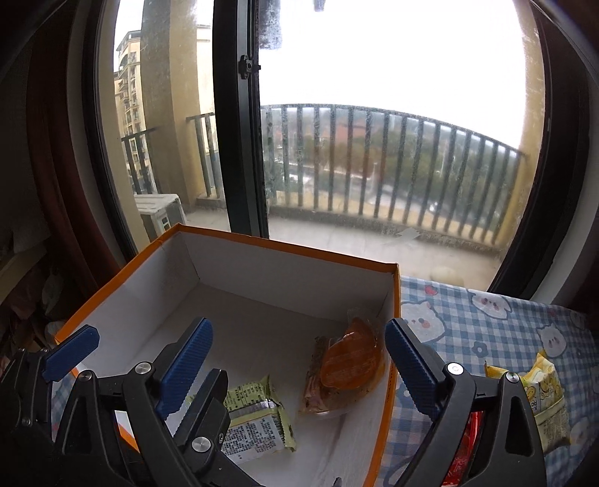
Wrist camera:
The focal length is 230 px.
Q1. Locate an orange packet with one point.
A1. [346, 365]

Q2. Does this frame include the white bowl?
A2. no

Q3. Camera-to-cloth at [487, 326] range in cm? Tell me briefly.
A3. Maybe 26.3 cm.

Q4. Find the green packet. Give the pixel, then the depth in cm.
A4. [258, 420], 16.7 cm

